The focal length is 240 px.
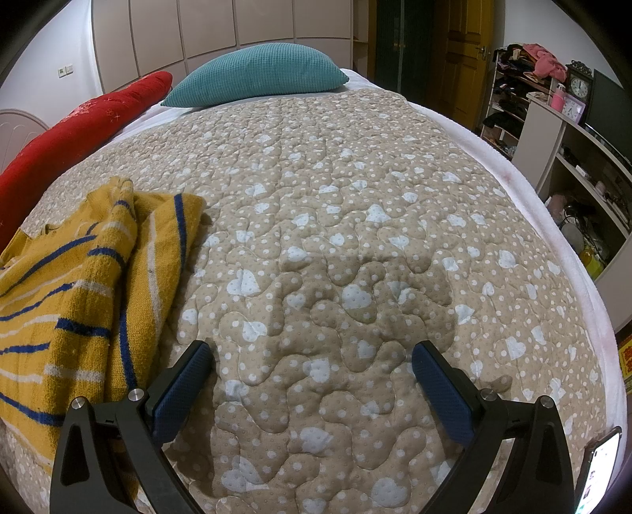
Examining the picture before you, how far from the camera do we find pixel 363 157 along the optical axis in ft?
0.772

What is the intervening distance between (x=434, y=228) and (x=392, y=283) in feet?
0.215

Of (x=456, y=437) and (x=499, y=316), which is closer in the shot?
(x=456, y=437)

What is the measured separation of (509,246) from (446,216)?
6.4cm

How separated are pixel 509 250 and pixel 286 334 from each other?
186 millimetres

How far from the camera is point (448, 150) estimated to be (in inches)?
9.69

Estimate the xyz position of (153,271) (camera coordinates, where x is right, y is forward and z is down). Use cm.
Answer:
(-9.0, 12.0, -0.1)

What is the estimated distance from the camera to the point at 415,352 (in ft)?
0.356

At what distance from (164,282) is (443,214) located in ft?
0.681

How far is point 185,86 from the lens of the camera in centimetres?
39.5

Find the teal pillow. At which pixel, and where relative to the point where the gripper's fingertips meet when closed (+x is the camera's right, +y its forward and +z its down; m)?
[261,75], offset (-0.107, 0.273, -0.474)

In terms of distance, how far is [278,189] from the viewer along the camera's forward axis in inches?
8.00

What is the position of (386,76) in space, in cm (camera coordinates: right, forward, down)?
(79.6, 178.5, -200.2)

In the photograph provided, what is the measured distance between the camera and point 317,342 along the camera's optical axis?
0.123 m

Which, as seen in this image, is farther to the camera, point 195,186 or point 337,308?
point 195,186

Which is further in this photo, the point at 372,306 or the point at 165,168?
the point at 165,168

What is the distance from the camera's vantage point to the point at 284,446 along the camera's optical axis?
92 mm

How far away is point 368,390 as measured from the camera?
10.7cm
